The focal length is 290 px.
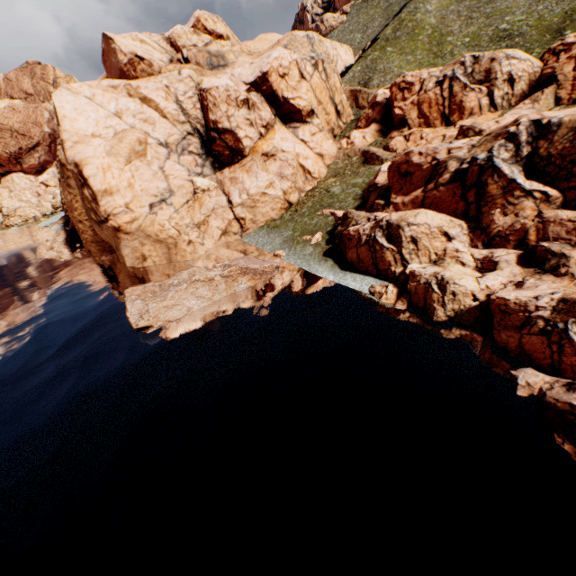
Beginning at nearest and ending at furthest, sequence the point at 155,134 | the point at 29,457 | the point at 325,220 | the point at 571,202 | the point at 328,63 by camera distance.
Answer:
1. the point at 29,457
2. the point at 571,202
3. the point at 325,220
4. the point at 155,134
5. the point at 328,63

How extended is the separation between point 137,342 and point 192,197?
25.7m

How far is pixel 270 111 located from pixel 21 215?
70149mm

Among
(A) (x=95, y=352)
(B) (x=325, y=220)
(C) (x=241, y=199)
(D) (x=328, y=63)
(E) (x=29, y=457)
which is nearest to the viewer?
(E) (x=29, y=457)

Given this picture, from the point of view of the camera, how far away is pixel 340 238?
25.7 meters

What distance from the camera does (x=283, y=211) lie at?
36406mm

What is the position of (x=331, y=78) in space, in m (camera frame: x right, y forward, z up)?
(7.00, 46.16, 33.54)

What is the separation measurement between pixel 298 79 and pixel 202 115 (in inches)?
589

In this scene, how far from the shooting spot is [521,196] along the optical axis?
1727 centimetres

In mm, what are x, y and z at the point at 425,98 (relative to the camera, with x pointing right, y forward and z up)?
(18526, 38875, 25572)

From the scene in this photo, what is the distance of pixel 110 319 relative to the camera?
23.9 m

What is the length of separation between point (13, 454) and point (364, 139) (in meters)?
49.3

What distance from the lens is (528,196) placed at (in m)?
17.1

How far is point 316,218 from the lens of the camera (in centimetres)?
3180

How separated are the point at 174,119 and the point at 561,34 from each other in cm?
5949

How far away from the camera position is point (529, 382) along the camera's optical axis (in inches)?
496

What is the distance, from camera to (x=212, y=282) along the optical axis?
23.9 metres

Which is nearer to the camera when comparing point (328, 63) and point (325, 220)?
point (325, 220)

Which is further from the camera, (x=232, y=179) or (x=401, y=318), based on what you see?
(x=232, y=179)

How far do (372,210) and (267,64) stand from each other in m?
27.9

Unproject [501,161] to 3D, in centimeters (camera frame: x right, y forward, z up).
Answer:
(1356, 1827, 802)

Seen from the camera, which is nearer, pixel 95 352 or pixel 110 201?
pixel 95 352

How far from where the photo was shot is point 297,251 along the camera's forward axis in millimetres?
28547
